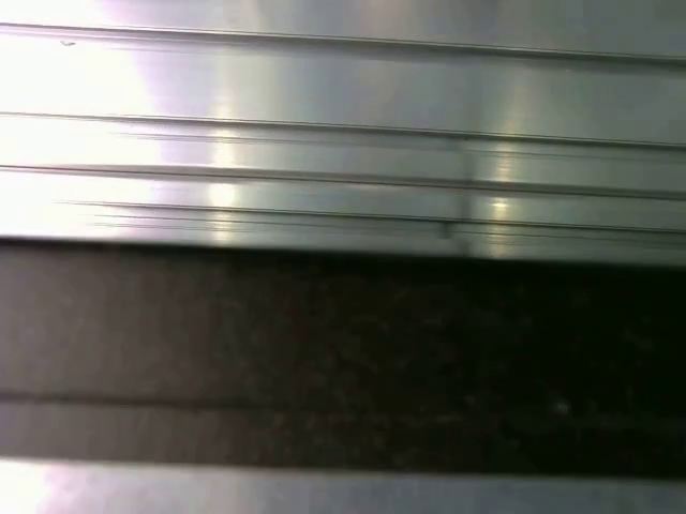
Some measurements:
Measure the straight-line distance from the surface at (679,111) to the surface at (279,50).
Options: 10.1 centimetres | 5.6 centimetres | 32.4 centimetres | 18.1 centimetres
18.1 centimetres
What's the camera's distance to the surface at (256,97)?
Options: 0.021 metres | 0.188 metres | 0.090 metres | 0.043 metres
0.188 metres
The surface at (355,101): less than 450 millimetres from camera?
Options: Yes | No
Yes
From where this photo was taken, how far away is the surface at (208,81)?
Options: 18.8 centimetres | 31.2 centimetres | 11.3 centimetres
18.8 centimetres
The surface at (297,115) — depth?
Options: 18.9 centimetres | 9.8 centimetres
18.9 centimetres
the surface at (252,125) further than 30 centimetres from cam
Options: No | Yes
No
